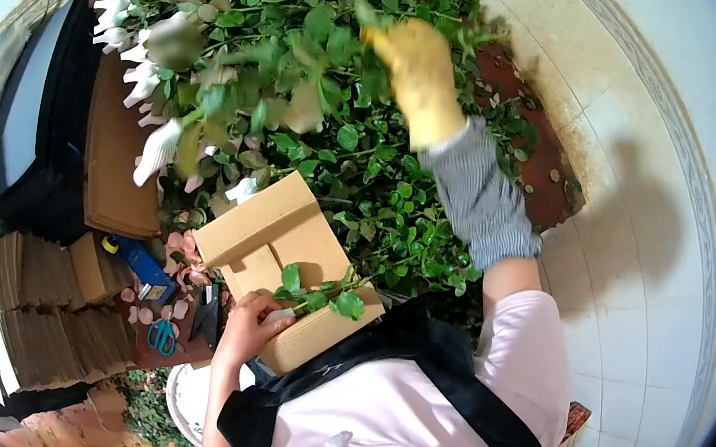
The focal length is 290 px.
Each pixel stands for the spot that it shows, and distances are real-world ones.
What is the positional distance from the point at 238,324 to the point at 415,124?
366 millimetres

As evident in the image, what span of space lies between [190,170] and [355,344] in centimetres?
40.3

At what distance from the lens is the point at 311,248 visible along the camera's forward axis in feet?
1.640

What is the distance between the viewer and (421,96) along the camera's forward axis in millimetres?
298

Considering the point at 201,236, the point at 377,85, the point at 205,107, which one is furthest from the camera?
the point at 201,236

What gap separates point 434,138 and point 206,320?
22.19 inches

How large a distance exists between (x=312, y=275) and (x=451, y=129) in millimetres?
326

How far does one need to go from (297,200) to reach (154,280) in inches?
15.74

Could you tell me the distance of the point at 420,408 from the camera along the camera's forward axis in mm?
212

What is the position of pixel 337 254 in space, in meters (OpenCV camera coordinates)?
(-0.035, 0.054, 0.501)

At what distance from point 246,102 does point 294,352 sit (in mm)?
370

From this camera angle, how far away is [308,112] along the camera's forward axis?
24.6 centimetres

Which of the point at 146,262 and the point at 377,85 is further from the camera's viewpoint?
the point at 146,262

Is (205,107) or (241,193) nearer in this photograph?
(205,107)

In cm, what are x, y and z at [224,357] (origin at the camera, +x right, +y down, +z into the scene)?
(-18.7, 20.0, 36.2)

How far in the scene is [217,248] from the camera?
0.433m

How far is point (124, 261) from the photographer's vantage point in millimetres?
506

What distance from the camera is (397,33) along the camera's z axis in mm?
296

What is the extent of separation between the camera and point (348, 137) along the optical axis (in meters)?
0.582

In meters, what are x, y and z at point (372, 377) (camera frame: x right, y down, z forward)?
(0.018, 0.157, 0.269)

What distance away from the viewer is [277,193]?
18.22 inches

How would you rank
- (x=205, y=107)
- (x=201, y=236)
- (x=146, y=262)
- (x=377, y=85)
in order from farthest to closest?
(x=146, y=262) → (x=201, y=236) → (x=377, y=85) → (x=205, y=107)
